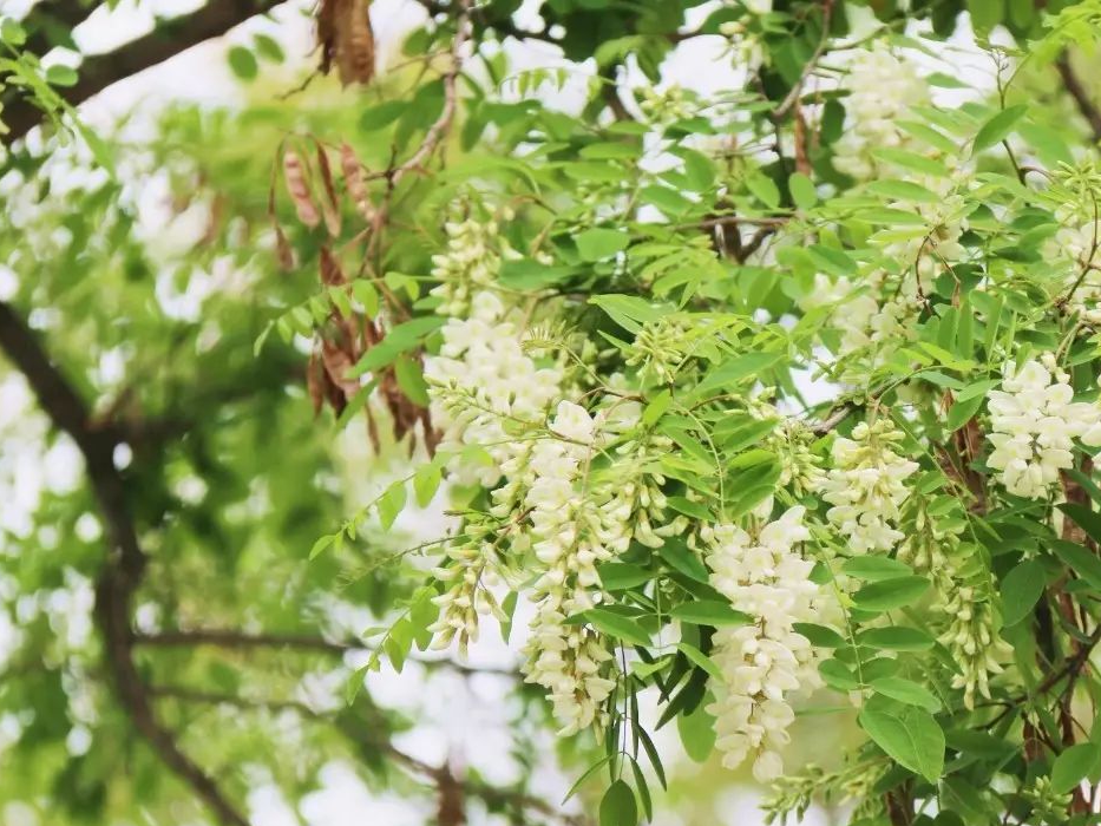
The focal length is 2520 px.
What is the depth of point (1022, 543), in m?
1.290
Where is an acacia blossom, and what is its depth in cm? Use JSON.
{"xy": [761, 640], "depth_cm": 114.3}
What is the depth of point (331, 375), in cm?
162.3
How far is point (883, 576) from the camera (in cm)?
119.4
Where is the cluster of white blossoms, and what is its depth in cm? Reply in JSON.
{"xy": [569, 565], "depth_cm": 112.7}
